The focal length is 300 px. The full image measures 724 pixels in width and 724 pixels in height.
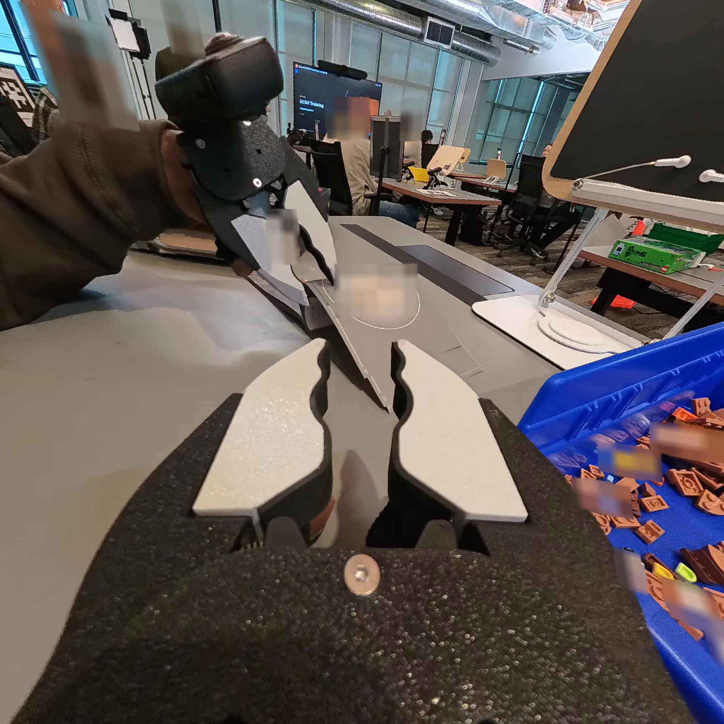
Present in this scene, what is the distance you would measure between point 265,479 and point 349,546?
0.122 m

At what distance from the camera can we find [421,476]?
0.231 ft

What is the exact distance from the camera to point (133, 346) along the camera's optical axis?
0.931 ft

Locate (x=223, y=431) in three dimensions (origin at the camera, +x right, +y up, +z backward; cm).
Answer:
(-3.7, -1.8, -8.1)

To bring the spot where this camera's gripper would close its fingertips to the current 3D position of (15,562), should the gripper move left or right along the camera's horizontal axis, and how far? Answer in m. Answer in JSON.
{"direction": "left", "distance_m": 0.164}

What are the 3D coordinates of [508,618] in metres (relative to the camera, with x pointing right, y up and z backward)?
(0.022, -0.039, -0.046)

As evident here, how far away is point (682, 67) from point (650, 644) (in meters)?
0.519

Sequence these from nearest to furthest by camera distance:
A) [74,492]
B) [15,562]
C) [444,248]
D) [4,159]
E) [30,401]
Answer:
[15,562], [74,492], [30,401], [4,159], [444,248]

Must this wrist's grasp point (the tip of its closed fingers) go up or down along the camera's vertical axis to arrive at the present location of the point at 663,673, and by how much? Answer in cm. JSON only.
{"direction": "down", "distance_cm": 5.4}

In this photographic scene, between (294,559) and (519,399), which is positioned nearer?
(294,559)

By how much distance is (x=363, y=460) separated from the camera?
20.9 centimetres

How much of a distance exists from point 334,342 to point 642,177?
0.384 metres

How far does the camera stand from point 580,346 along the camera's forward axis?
36.0 centimetres

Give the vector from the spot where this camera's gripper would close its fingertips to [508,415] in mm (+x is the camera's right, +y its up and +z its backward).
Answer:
(126, -54, -117)

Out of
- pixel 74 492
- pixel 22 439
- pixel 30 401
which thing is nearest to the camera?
pixel 74 492

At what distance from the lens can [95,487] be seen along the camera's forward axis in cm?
17.6

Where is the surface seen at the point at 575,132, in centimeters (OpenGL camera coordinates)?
(27.3, 29.3, -38.7)

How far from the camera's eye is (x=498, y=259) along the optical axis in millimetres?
3663

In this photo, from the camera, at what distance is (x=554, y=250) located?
4374 millimetres

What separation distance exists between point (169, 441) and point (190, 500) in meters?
0.172

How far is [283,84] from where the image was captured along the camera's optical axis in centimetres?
17.0

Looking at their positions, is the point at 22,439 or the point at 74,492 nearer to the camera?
the point at 74,492

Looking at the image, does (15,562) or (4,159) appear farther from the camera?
(4,159)

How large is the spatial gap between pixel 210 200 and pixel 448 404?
0.784 feet

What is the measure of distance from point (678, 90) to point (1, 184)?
2.060 feet

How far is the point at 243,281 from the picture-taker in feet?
1.394

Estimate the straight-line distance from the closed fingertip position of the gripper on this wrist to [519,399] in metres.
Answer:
0.205
